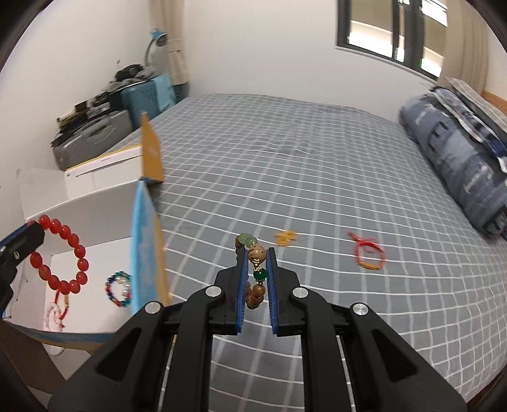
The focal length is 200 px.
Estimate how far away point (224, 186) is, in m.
0.47
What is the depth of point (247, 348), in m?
0.20
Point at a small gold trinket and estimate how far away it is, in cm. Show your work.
Position in the image: (285, 238)
Edges: (275, 238), (296, 238)
Apparent size = 296 - 275 = 21 px
Actual size ≈ 3.7 cm
Depth = focal length × actual size / apparent size = 200 × 3.7 / 21 = 35.2 cm
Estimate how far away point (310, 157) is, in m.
0.61
